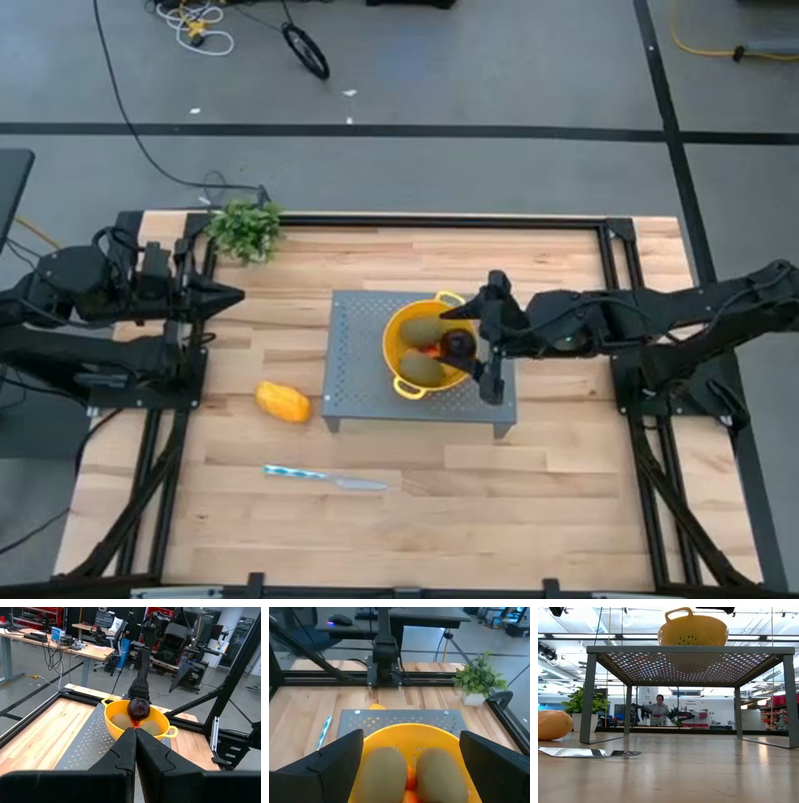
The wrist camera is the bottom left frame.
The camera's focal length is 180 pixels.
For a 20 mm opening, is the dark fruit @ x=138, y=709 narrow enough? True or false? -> false
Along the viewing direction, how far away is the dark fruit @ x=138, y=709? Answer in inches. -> approx. 17 in
